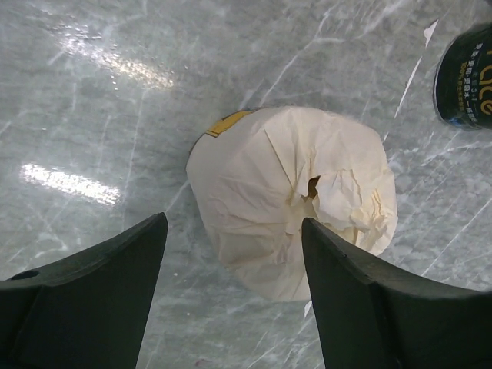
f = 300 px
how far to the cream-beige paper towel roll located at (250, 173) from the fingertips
1 inch
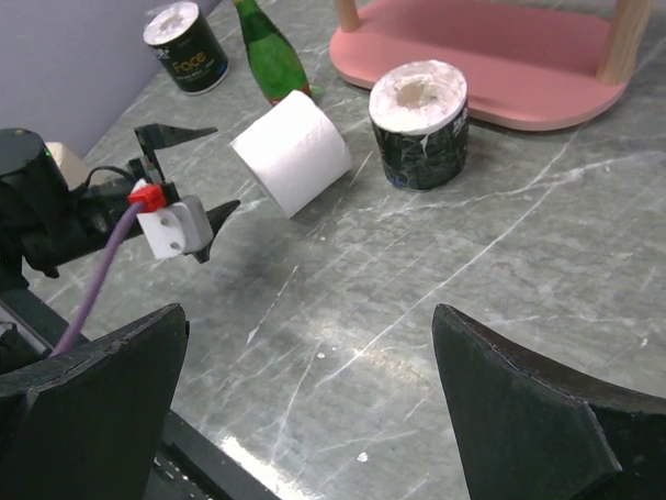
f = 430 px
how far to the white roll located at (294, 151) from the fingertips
14 inches
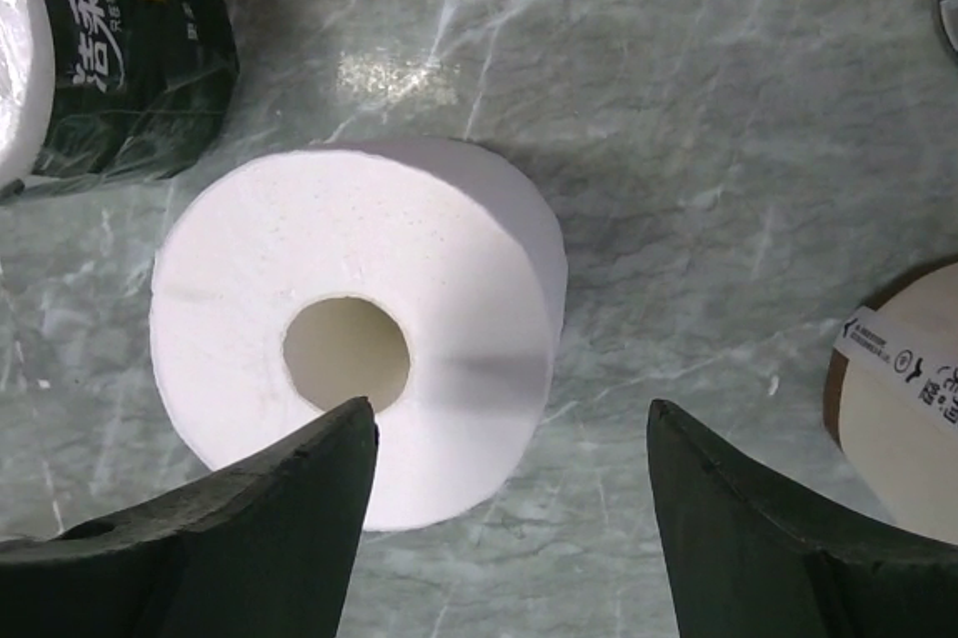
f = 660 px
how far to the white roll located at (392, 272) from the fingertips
2 inches
